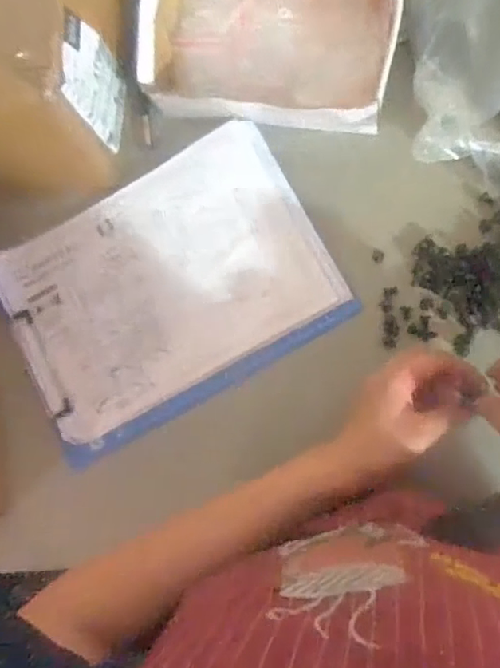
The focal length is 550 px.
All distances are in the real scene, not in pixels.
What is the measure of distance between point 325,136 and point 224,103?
3.96 inches

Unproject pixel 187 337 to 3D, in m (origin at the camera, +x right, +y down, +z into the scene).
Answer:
(-0.057, 0.005, 0.524)

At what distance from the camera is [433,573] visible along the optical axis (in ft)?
0.83

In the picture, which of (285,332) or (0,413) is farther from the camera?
(0,413)

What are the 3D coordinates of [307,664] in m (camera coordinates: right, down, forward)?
(0.024, 0.137, 0.218)

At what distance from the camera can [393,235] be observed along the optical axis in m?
0.52

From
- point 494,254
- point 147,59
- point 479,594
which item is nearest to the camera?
point 479,594

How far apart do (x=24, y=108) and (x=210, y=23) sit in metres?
0.20

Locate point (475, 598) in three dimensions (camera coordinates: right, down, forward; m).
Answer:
(0.106, 0.124, 0.242)

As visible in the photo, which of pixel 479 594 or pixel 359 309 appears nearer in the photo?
pixel 479 594

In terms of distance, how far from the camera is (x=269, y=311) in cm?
52.4

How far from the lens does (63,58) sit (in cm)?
48.1

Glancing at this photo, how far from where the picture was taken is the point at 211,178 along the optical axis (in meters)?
0.54

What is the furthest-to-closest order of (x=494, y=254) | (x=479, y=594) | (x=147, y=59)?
(x=147, y=59)
(x=494, y=254)
(x=479, y=594)

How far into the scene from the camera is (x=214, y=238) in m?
0.54

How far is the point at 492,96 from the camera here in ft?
1.59

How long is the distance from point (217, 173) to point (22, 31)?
0.21m

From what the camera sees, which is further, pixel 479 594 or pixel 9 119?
pixel 9 119

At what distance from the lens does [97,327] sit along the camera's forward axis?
0.55 metres

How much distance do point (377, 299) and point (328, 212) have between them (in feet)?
0.34

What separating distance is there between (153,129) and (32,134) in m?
0.12

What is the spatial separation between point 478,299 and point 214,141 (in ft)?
0.95

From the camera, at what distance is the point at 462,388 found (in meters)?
0.42
